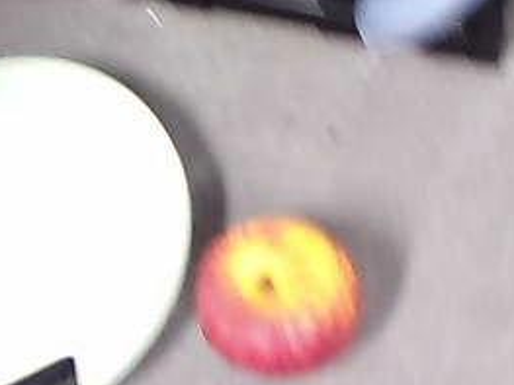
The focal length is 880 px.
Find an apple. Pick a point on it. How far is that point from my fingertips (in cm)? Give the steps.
Where the fingertips would meet: at (382, 382), depth ≈ 13.4 cm
Apple: at (280, 296), depth ≈ 37.7 cm
Ahead = object depth - fingertip depth = 37.7 - 13.4 = 24.3 cm
Right of the fingertips ≈ -4.4 cm
Down from the fingertips ≈ 1.0 cm
Straight-line distance = sqrt(ahead^2 + right^2 + down^2) = sqrt(24.3^2 + (-4.4)^2 + 1.0^2) = 24.7 cm
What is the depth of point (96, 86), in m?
0.463
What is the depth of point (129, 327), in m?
0.426
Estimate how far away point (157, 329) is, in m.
0.436
